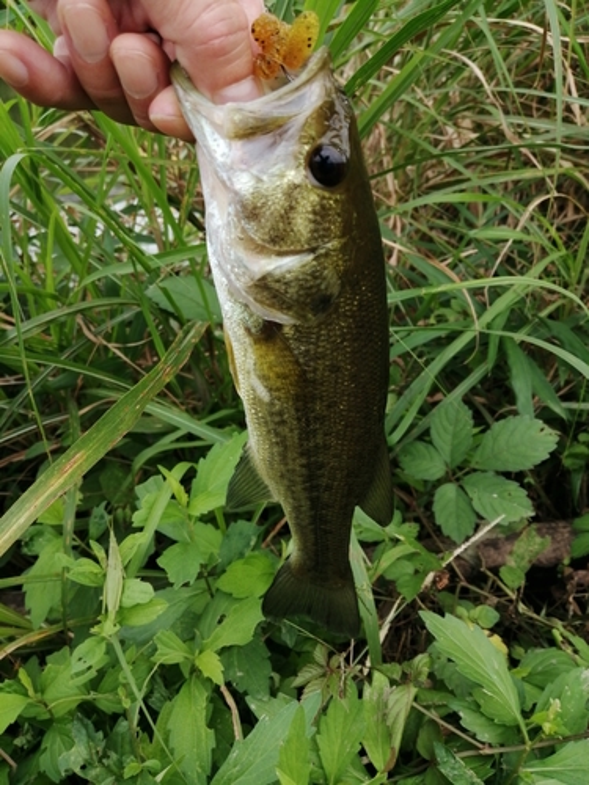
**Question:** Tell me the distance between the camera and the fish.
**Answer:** 0.408 m.

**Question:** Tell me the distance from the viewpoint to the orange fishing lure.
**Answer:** 0.379 m.

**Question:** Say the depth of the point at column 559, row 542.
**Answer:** 0.565 m.

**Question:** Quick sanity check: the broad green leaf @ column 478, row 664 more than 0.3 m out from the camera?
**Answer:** Yes.

